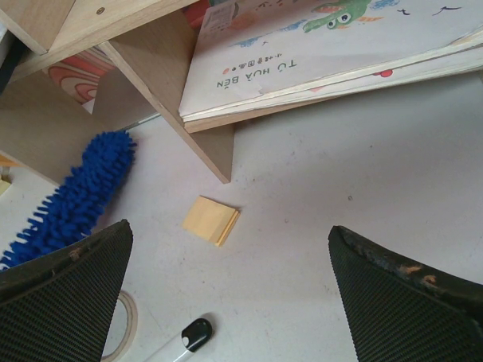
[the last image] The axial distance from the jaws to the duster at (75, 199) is 199 mm.
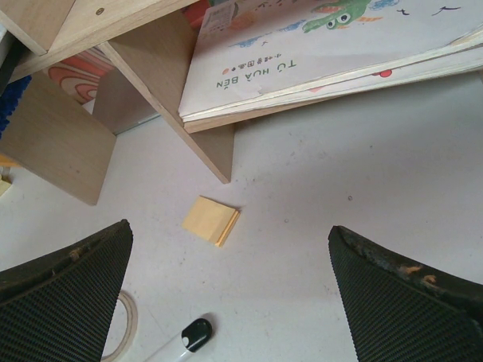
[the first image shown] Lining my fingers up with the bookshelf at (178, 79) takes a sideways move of 61 mm left.
